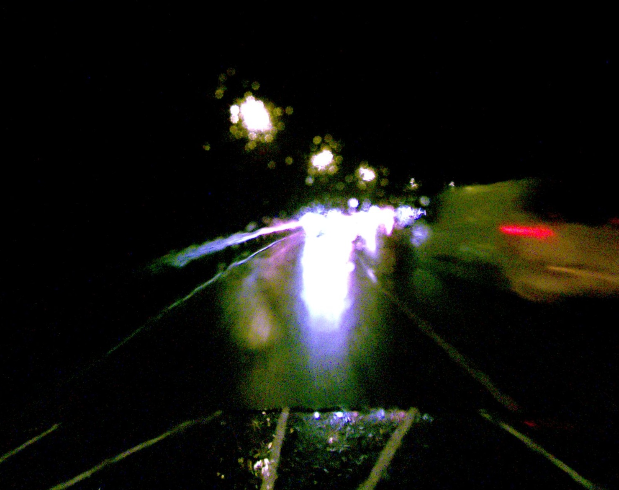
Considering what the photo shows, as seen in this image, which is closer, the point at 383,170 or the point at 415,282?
the point at 383,170

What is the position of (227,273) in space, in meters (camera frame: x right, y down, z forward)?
(-2.34, 0.81, 10.68)

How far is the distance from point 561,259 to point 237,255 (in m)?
12.1

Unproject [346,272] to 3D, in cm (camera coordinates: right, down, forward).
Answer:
(100, 75, 1070)

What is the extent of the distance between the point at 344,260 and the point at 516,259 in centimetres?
815

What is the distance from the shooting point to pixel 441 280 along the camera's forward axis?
25.2ft

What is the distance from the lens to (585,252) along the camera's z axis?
403 cm

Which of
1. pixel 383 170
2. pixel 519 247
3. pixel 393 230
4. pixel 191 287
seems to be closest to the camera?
pixel 383 170

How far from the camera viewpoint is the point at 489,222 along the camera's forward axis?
5780 millimetres

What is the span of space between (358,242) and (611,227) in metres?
16.1

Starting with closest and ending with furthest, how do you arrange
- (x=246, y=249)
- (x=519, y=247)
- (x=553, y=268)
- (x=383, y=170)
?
1. (x=383, y=170)
2. (x=553, y=268)
3. (x=519, y=247)
4. (x=246, y=249)

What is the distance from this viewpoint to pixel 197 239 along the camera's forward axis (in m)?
24.8

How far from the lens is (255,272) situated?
11103mm

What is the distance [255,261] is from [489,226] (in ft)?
28.8

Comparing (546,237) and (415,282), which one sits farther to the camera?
(415,282)

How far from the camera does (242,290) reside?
857 centimetres

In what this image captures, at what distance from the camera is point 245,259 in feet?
45.2

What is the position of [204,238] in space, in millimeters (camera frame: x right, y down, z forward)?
(-7033, -415, 24997)

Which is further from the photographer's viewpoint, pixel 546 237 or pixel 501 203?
pixel 501 203

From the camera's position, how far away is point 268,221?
38.1 meters

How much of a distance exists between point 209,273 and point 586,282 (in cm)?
845

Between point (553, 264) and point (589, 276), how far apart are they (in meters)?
0.39

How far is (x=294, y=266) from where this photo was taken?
11933 mm
